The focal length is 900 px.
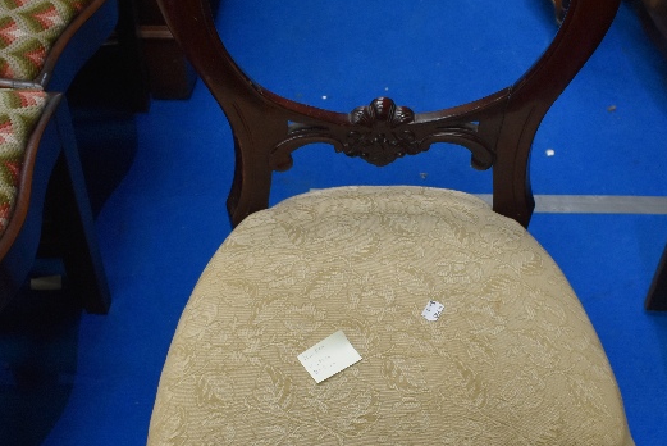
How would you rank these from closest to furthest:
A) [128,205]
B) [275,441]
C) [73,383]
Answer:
[275,441]
[73,383]
[128,205]

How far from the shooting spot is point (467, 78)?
7.95 ft

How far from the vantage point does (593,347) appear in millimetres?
1099

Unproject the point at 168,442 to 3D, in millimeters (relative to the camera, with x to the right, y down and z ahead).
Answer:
(-185, 248, 1021)

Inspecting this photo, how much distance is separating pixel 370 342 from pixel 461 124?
327 mm

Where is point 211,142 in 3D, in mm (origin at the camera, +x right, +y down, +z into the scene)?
(-296, -195, 2247)

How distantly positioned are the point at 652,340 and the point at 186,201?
41.9 inches

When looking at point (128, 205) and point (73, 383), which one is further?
point (128, 205)

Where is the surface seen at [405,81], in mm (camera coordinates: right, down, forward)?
(193, -376, 2416)

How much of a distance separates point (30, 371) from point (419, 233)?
3.00ft

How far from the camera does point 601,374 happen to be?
1065 mm

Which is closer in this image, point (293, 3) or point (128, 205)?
point (128, 205)

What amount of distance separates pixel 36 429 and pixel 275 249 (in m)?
0.72

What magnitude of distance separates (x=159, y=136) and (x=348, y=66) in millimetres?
553

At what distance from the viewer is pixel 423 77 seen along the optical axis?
7.95 ft

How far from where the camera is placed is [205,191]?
2111 millimetres

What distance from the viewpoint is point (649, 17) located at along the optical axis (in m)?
2.37

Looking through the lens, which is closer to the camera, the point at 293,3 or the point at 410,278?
the point at 410,278

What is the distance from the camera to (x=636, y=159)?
7.15ft

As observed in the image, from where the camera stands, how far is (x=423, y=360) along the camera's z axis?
1.05 meters

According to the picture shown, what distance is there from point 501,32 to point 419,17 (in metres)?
0.24

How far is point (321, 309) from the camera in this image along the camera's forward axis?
1.12 meters

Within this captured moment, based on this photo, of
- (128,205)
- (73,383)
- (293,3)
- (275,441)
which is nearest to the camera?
(275,441)
